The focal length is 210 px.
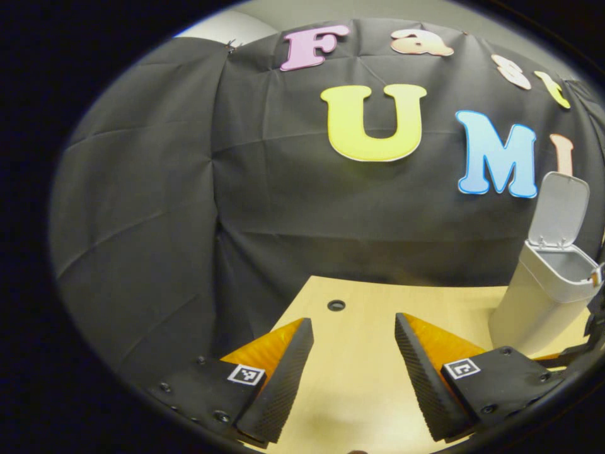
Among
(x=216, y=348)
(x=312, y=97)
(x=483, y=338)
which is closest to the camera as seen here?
(x=483, y=338)

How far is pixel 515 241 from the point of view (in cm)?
35.5

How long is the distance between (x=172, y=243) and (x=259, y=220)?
0.37m

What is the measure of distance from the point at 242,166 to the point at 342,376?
2.637ft

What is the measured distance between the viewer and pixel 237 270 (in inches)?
36.94

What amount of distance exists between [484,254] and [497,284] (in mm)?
167

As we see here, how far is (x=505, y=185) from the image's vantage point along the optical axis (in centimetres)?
34.4

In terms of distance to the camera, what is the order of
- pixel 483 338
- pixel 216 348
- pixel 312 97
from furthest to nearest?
pixel 216 348 → pixel 312 97 → pixel 483 338

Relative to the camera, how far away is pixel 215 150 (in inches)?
29.71

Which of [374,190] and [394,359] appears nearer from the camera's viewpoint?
[394,359]

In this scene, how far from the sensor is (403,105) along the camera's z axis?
1.340 ft

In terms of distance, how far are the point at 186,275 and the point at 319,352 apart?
1.931 ft

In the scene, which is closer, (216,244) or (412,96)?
(412,96)

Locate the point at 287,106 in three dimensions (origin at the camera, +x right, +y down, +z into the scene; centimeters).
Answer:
(-7.1, -43.4, 54.2)

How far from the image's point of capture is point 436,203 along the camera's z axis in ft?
1.51

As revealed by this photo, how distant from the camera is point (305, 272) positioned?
75.3 cm

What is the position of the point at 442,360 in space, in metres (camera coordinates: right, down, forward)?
(0.060, 0.072, 0.057)

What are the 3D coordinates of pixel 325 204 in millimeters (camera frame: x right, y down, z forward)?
(69, -78, 615)

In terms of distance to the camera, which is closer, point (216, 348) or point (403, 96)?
point (403, 96)

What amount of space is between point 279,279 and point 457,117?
0.92 m

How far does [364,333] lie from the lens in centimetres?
44.8

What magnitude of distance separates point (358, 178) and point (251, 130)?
1.432 feet

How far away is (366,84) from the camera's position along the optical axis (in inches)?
17.07
